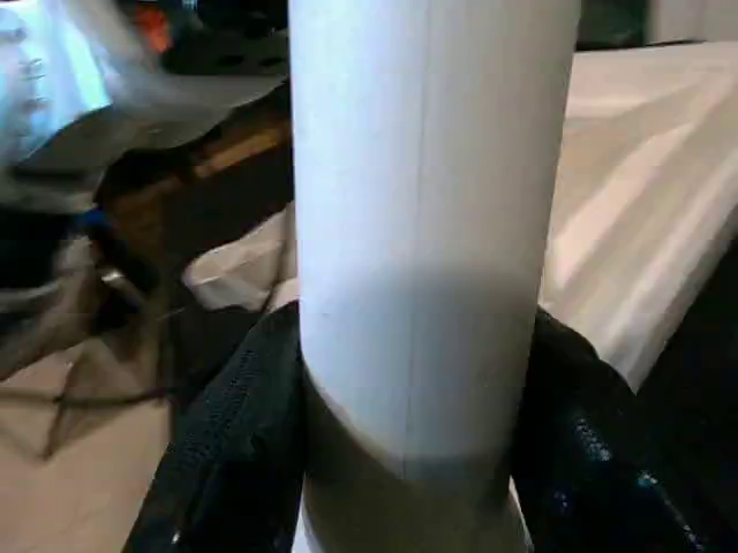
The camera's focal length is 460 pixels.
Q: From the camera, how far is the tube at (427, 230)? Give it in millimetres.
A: 61 millimetres.
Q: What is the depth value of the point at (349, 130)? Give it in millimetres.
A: 61 millimetres.
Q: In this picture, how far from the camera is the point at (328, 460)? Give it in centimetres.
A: 7.9 centimetres.
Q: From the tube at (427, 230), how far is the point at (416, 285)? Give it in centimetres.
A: 0.8 centimetres.
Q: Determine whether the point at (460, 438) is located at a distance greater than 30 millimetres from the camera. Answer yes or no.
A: Yes.
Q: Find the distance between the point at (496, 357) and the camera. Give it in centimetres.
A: 7.0 centimetres.
